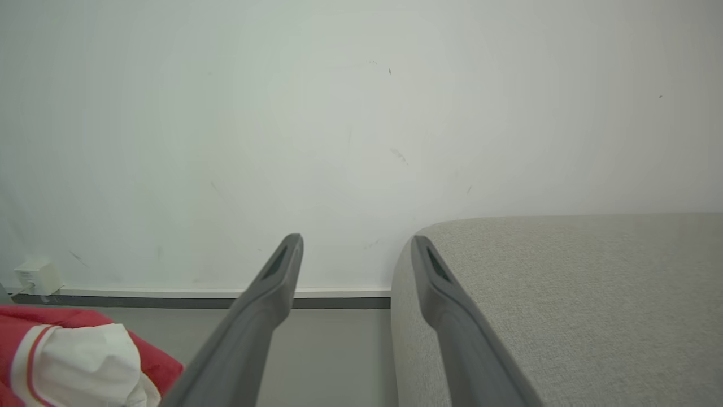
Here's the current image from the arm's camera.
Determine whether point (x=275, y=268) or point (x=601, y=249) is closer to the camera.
Point (x=275, y=268) is in front.
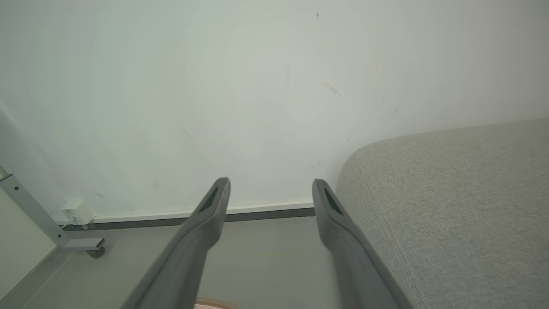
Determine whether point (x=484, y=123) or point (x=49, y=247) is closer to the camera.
Point (x=484, y=123) is in front.
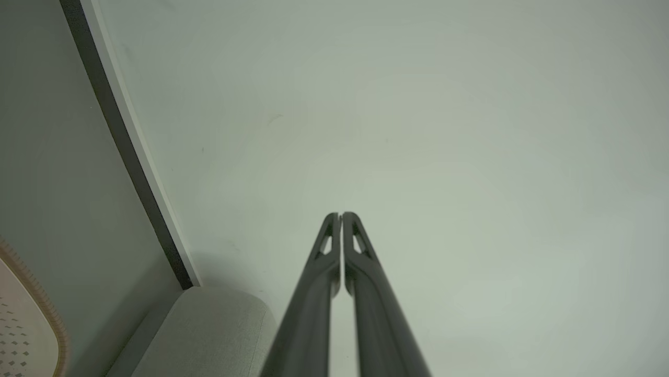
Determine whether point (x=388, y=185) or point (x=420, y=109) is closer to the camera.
Point (x=420, y=109) is in front.
